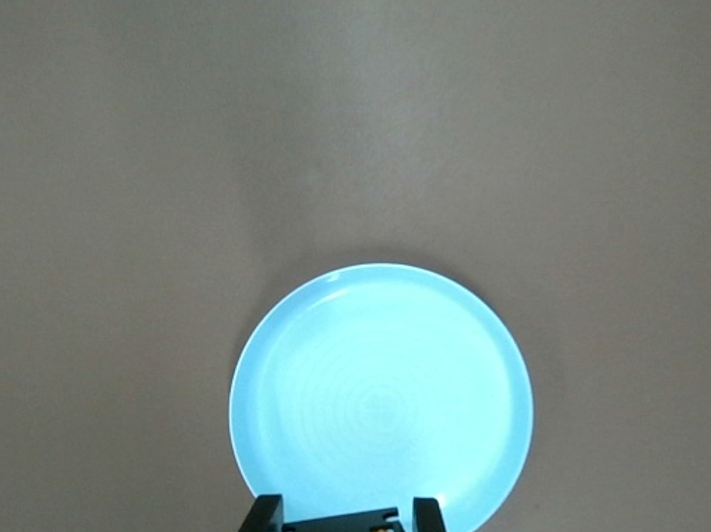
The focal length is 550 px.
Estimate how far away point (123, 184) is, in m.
0.338
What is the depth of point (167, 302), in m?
0.345
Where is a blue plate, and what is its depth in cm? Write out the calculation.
Position in the image: (381, 388)
Edge pixels: (234, 376), (532, 417)
Span in pixels = √((532 − 234)² + (417 − 376)²) = 301 px
Physical span ≈ 18.4 cm
Distance = focal length × physical span / span in pixels = 550 × 18.4 / 301 = 33.6 cm
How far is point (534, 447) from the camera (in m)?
0.360
